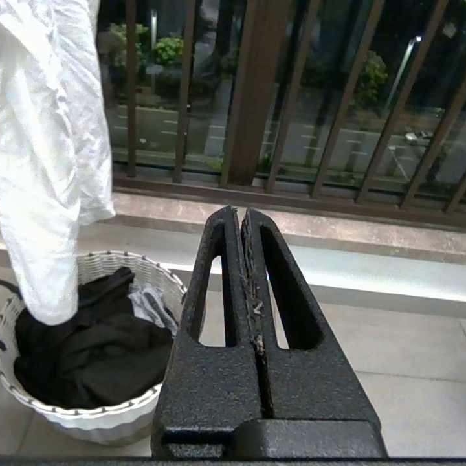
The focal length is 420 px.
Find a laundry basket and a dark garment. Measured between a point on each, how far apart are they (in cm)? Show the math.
Laundry basket: pixel (109, 424), depth: about 71.5 cm
Dark garment: pixel (91, 361), depth: about 75.3 cm
Difference across the image: about 10.6 cm
Depth difference = 75.3 - 71.5 = 3.8 cm
Distance = sqrt(difference across the image^2 + depth difference^2) = sqrt(10.6^2 + 3.8^2) = 11.3 cm
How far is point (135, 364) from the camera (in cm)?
74.9
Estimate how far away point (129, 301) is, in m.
0.887
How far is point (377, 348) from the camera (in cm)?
119.1
